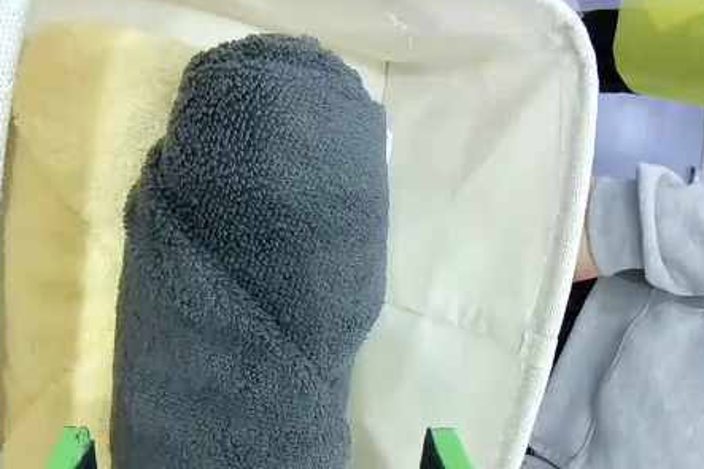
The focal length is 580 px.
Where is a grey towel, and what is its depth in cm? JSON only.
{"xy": [253, 323], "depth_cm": 15.6}
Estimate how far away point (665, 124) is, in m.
1.808
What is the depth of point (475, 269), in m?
0.266
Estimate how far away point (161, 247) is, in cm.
15.6
